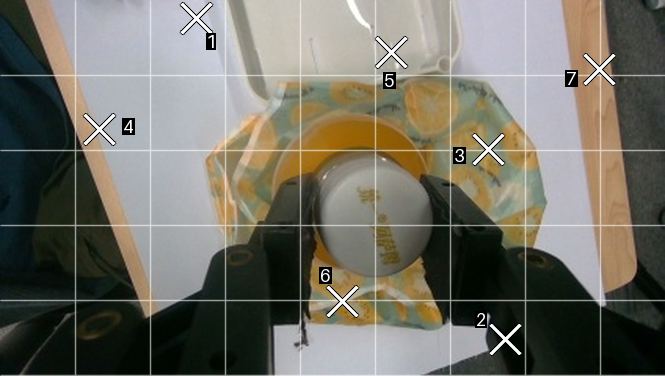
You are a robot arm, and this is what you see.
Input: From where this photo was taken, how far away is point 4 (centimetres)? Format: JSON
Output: {"answer_cm": 31.2}
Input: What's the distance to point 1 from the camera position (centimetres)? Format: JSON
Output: {"answer_cm": 31.6}
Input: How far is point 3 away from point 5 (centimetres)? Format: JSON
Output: {"answer_cm": 13.6}
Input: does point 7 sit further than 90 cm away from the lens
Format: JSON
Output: {"answer": false}
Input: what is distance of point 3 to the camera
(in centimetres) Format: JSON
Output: {"answer_cm": 31.4}
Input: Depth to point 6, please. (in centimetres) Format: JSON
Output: {"answer_cm": 29.5}
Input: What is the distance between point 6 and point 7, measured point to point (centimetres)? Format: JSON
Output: {"answer_cm": 41.4}
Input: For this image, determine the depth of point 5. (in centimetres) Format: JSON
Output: {"answer_cm": 34.4}
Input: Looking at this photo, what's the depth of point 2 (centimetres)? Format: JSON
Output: {"answer_cm": 6.9}
